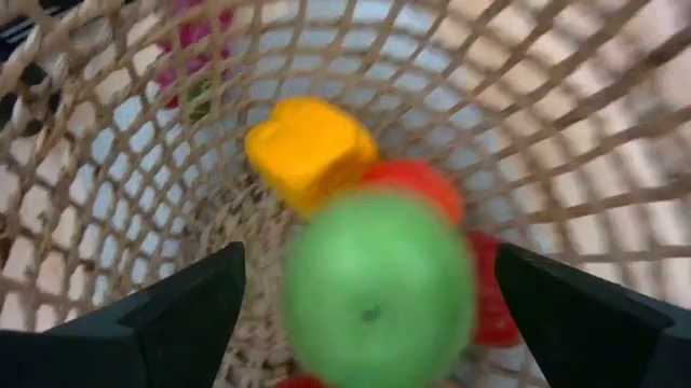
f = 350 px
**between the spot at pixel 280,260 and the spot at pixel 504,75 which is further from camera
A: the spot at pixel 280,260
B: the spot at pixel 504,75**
A

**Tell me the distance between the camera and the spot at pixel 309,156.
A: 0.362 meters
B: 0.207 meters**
B

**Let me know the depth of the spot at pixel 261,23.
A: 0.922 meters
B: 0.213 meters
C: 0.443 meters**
B

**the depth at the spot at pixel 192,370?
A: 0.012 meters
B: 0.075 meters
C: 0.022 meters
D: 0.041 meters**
B

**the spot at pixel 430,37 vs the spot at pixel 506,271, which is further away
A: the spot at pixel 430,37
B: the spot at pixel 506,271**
A

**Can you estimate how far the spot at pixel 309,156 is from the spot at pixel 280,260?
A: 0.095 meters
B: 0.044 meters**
A

